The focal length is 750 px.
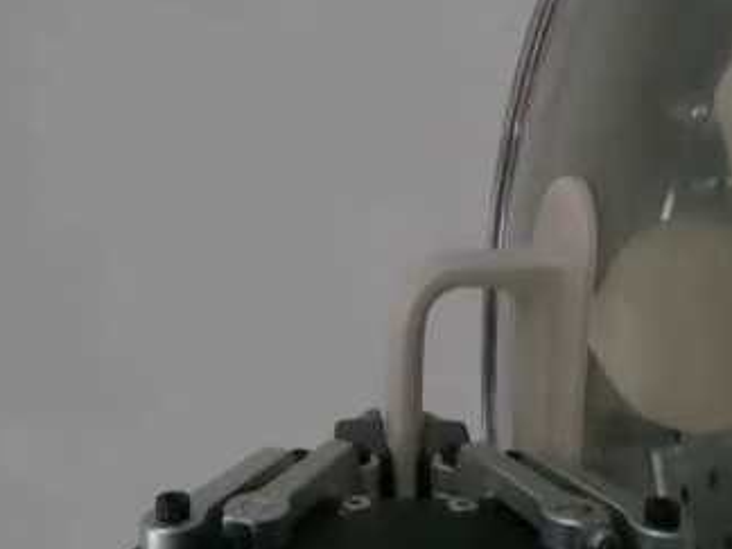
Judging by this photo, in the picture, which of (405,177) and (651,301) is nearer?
(651,301)

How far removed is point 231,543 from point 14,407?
0.379 metres

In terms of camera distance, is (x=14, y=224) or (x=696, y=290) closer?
(x=696, y=290)

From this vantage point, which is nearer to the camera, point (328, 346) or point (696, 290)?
point (696, 290)

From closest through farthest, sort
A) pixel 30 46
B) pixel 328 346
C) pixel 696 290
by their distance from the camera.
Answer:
pixel 696 290 → pixel 30 46 → pixel 328 346

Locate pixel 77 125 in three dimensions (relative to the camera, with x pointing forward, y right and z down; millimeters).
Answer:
(420, -165, -85)

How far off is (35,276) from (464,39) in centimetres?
29.4

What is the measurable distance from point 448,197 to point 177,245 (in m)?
0.168

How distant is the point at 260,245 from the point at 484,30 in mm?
186

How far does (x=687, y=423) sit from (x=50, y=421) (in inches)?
15.42

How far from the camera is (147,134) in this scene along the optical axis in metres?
0.427

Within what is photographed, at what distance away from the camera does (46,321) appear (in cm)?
45.6

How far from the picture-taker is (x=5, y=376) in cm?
46.8

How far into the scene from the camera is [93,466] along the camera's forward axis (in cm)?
48.9

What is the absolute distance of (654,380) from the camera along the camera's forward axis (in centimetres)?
23.5

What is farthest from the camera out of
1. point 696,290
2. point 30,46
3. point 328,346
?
point 328,346

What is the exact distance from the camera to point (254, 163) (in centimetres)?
44.1

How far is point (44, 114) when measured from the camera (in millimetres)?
416

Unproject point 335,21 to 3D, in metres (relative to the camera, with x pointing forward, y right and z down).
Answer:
(0.423, -0.018, -0.145)

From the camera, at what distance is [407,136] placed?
0.447 meters

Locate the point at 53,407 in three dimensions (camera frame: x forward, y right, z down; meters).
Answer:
(0.475, -0.201, 0.085)

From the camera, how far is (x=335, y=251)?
46.2cm

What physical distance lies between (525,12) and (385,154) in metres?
0.119
